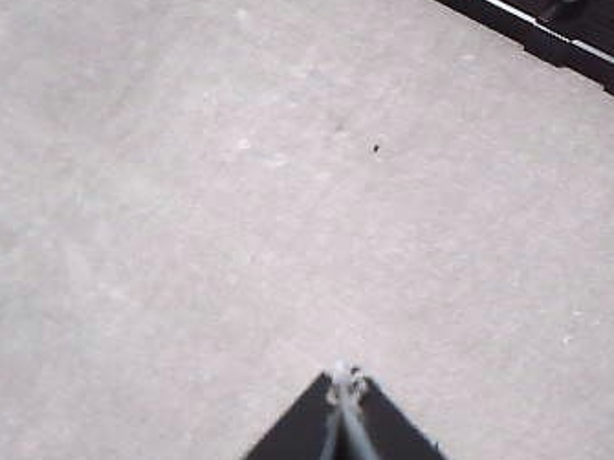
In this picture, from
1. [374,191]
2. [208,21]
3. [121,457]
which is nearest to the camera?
[121,457]

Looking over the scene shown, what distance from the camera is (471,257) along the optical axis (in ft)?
1.45

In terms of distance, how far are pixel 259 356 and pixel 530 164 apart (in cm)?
18.2

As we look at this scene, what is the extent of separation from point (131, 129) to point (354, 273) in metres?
0.15

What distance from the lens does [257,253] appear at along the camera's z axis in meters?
0.45

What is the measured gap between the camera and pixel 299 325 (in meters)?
0.44

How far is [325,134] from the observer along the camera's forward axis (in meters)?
0.47

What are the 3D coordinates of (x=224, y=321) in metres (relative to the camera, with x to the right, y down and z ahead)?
(-0.044, 0.049, 0.444)

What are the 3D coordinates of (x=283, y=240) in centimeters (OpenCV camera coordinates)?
(-1.3, 0.6, 45.4)

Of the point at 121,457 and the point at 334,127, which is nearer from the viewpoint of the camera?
the point at 121,457

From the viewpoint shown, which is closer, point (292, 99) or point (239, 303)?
point (239, 303)

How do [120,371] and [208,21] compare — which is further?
[208,21]

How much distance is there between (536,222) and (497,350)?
0.07 meters

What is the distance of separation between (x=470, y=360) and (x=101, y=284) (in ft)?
0.66

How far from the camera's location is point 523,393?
16.49 inches

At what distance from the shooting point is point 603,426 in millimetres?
411

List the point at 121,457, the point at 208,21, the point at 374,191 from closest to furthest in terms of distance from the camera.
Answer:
the point at 121,457
the point at 374,191
the point at 208,21

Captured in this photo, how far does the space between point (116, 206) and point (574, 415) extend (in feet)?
0.89

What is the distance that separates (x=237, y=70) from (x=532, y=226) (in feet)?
0.63

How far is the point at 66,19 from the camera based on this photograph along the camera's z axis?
0.50 m

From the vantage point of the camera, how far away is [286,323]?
44.1 centimetres

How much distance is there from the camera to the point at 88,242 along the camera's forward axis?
46.2cm

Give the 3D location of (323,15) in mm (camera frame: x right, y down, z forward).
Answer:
(10, -127, 491)
